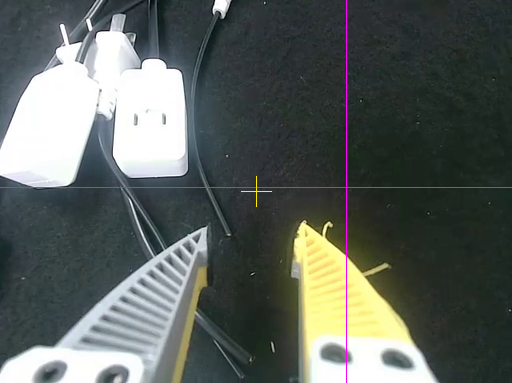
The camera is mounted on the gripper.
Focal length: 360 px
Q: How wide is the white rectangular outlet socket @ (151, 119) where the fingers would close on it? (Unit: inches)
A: 1.2
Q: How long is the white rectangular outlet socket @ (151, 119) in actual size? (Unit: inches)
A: 2.3
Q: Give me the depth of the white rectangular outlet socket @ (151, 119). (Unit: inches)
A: 6.3
